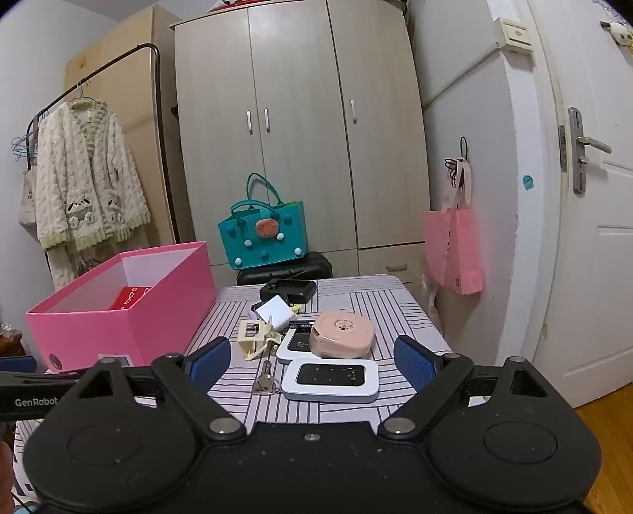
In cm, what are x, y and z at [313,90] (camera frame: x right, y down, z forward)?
(0.6, -77.8, 107.6)

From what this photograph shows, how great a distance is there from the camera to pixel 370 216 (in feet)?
4.15

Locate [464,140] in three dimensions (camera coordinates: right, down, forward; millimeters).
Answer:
(524, -462, 845)

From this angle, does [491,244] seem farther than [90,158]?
No

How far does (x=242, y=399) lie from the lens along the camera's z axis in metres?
0.29

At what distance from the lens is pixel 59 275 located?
2.824 ft

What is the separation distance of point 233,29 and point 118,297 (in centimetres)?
123.8

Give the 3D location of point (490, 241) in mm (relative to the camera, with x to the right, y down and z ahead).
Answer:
(527, -96, 755)

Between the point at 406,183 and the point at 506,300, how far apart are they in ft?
2.37

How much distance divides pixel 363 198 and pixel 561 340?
3.132 ft

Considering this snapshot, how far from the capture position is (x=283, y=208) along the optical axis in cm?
107.1

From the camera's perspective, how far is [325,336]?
0.33 meters

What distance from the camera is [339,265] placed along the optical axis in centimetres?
133.3

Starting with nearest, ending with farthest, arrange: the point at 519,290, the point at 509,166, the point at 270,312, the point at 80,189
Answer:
the point at 270,312 → the point at 509,166 → the point at 519,290 → the point at 80,189

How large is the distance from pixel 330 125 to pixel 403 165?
362mm

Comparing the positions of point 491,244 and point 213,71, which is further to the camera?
point 213,71

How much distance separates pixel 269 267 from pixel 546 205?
965mm

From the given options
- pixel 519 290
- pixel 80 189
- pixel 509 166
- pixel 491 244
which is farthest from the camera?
pixel 80 189

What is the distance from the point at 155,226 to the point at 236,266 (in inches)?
23.60

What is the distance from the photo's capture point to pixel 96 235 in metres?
0.97

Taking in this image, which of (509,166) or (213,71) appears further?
(213,71)

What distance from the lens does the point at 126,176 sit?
111.6 cm

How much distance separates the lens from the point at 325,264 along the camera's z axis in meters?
1.12
